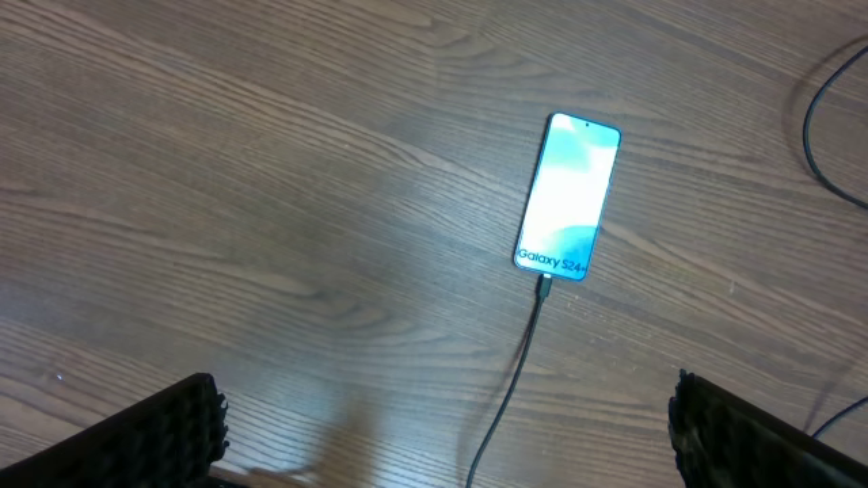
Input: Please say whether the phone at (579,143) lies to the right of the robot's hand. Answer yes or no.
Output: yes
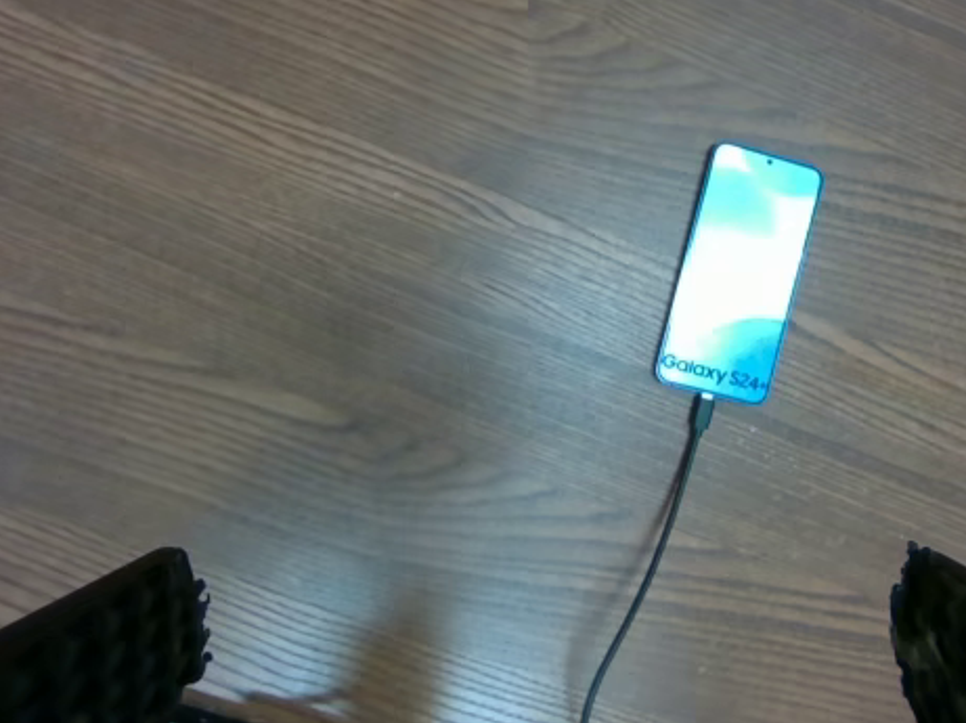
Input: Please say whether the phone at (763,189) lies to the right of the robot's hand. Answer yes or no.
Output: yes
